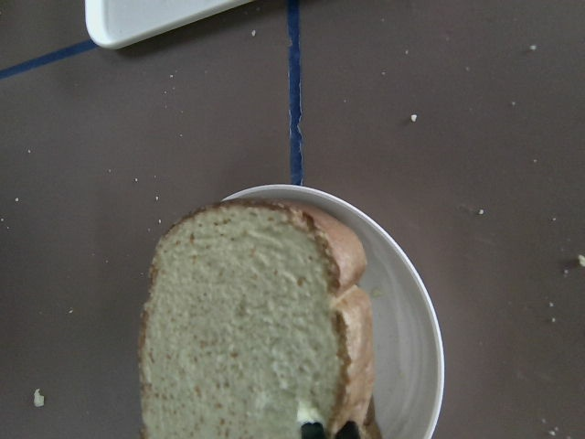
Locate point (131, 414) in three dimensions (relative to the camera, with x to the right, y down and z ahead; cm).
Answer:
(-13.9, 16.9, 36.2)

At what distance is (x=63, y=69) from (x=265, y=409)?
0.389 m

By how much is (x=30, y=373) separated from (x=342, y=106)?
0.408 metres

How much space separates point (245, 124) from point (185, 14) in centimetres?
10.0

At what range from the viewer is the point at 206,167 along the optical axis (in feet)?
1.066

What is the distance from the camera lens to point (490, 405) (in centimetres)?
23.4

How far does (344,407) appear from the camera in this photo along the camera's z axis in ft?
0.458

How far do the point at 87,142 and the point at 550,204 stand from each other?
37.0cm

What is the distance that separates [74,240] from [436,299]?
32.7 centimetres

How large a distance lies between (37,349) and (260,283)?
1.228ft

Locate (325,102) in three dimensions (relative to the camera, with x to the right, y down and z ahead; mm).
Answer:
(21, -76, 280)

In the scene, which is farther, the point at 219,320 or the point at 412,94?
the point at 412,94

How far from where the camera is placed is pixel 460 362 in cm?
24.1

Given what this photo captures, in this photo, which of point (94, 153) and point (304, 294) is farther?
point (94, 153)

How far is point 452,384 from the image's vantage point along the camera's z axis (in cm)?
24.3

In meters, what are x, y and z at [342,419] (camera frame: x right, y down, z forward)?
(0.016, 0.067, 0.140)

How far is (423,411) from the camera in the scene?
232 millimetres

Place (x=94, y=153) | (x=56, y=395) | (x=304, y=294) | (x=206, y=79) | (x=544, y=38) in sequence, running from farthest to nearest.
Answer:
(x=56, y=395) > (x=94, y=153) > (x=206, y=79) > (x=544, y=38) > (x=304, y=294)

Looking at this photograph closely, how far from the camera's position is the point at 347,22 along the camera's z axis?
0.897 feet

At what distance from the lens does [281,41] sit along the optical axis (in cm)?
29.5

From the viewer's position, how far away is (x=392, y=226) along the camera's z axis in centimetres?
25.9

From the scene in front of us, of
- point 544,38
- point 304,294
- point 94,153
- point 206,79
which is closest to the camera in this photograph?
point 304,294

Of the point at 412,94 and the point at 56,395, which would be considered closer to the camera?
the point at 412,94
